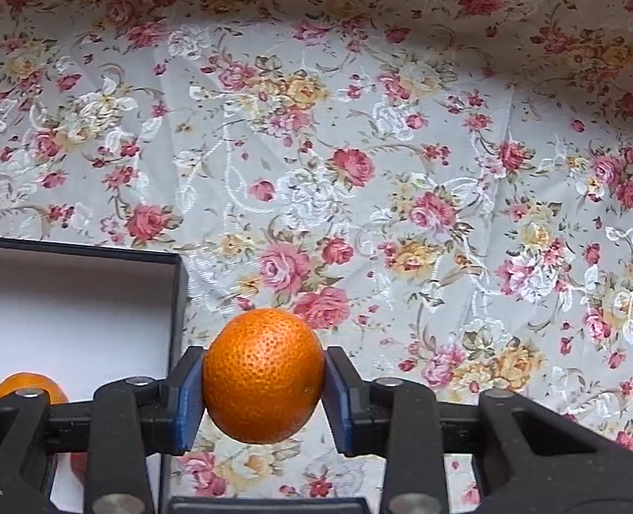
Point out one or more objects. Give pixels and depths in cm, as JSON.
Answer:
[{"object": "box", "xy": [177, 313], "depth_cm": 21.3}, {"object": "mandarin", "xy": [262, 376], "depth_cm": 12.8}]

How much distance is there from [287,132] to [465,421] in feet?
0.748

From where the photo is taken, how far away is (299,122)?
296 millimetres

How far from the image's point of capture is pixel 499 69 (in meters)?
0.329

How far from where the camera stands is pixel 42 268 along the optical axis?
238 mm

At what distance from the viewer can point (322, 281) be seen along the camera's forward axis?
0.872 ft

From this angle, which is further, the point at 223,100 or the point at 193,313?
the point at 223,100

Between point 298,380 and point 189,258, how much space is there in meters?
0.147

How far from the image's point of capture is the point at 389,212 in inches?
11.14

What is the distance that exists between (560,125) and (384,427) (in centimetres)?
30.2

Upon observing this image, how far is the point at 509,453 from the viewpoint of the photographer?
0.077m

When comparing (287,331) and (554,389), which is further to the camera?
(554,389)

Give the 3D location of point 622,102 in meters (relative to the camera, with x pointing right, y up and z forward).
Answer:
(0.238, 0.114, 0.323)

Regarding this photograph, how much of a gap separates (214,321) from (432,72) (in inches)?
8.53

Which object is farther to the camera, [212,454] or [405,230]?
[405,230]

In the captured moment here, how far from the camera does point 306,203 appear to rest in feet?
0.916

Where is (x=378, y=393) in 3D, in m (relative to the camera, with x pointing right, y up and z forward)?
(0.014, -0.030, 0.110)

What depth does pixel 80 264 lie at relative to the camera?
0.760 feet
